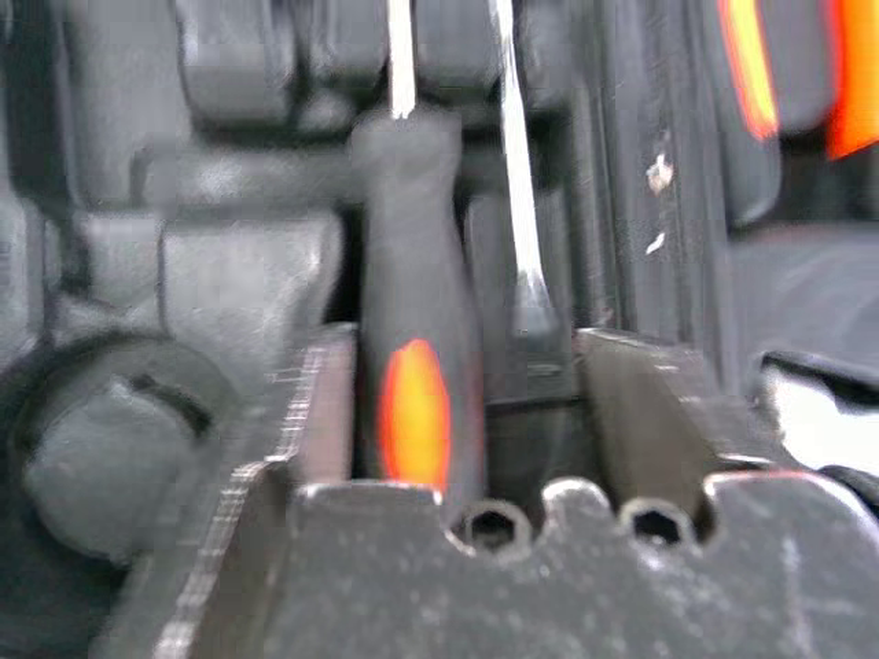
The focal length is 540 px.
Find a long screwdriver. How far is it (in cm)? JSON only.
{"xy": [422, 374], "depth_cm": 8.2}
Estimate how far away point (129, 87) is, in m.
0.114
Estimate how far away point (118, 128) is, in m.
0.112
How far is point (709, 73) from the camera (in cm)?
11.1
